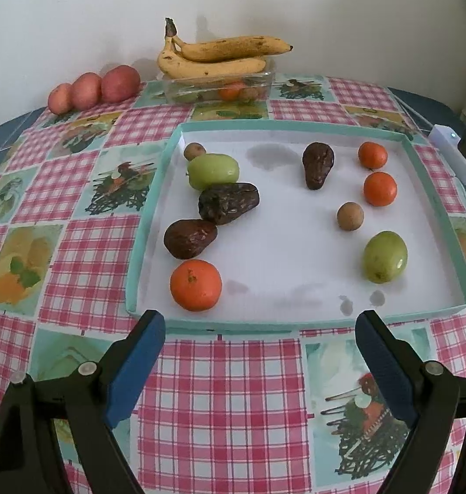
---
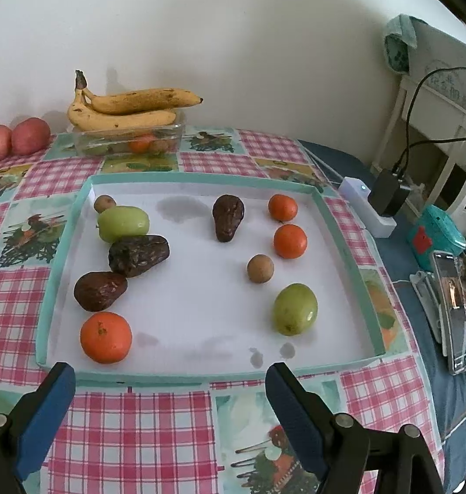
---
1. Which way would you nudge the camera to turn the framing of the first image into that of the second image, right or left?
right
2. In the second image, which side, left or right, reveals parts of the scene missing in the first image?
right
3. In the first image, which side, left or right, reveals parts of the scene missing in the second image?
left
